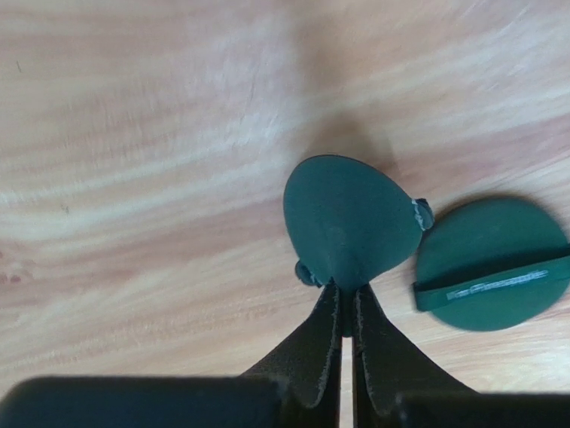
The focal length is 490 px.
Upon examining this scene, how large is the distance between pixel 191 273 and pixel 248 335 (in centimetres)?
3.3

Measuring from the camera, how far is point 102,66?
0.467ft

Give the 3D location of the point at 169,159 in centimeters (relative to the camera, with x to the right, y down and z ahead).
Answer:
(-3.4, -1.6, 15.3)

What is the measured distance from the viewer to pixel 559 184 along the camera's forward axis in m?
0.139

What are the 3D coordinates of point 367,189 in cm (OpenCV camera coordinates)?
(2.4, -0.7, 13.9)

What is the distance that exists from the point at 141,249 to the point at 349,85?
0.088 m

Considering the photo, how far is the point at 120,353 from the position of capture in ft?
0.644

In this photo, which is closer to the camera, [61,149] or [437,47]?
[437,47]

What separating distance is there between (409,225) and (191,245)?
0.238 feet

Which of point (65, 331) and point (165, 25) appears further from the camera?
point (65, 331)

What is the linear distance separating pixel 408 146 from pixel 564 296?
0.262 ft

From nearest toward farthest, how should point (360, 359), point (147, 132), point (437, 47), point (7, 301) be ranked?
1. point (360, 359)
2. point (437, 47)
3. point (147, 132)
4. point (7, 301)

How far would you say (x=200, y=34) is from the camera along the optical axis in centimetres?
13.4

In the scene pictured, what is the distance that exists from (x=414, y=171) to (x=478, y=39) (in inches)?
1.59

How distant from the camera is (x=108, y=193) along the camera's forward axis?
162mm

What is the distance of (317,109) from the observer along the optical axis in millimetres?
139

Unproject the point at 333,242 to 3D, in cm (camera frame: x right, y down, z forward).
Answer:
(1.4, 0.8, 14.1)

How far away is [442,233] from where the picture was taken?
0.147 metres

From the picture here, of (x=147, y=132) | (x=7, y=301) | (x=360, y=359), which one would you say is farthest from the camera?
(x=7, y=301)

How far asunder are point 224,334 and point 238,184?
2.47 inches

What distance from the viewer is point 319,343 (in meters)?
0.094

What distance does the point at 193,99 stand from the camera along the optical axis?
143mm

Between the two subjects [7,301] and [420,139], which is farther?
[7,301]
